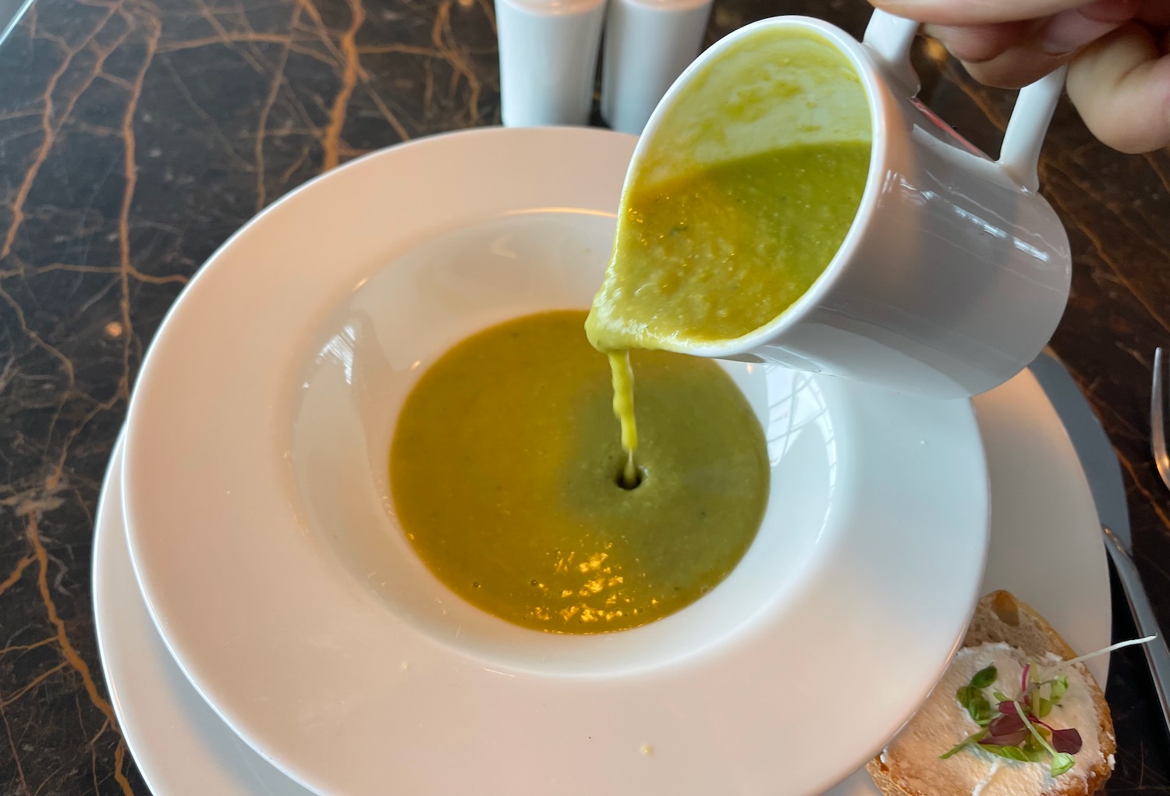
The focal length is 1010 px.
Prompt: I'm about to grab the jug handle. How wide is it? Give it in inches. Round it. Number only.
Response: 1

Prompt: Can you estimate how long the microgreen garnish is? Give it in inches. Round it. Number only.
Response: 2

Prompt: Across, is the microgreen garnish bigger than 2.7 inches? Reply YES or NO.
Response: NO.

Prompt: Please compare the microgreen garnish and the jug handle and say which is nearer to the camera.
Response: jug handle

